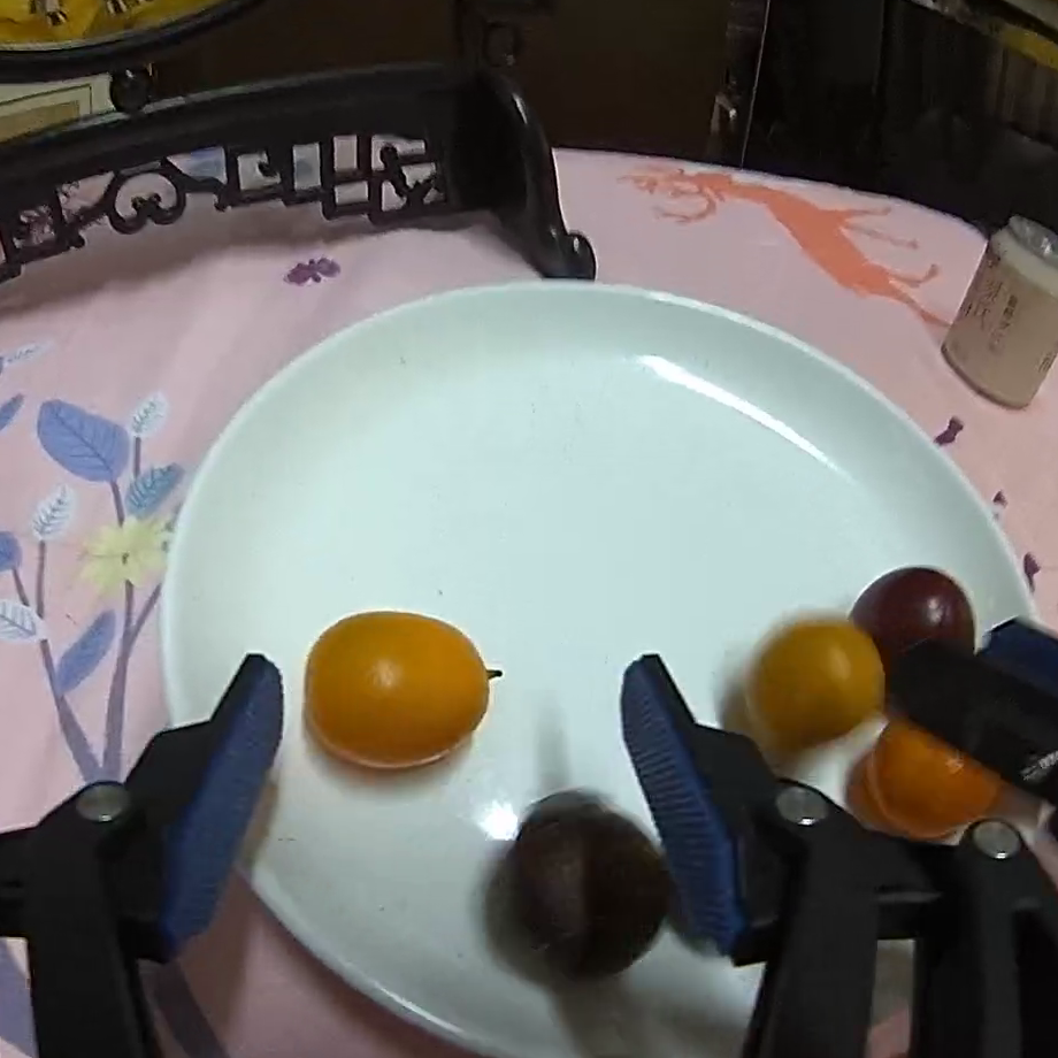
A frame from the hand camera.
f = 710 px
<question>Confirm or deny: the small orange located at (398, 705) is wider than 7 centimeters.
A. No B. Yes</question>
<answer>A.</answer>
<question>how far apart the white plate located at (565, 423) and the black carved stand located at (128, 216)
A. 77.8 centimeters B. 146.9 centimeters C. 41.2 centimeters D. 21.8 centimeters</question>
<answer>D.</answer>
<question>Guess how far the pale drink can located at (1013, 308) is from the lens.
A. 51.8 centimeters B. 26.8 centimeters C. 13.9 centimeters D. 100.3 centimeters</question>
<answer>B.</answer>
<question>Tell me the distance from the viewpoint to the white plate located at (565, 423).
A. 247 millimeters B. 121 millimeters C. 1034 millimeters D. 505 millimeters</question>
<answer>A.</answer>
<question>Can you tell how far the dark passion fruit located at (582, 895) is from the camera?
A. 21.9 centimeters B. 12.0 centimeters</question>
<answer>B.</answer>
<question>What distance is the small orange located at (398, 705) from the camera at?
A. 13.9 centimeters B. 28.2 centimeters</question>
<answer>A.</answer>
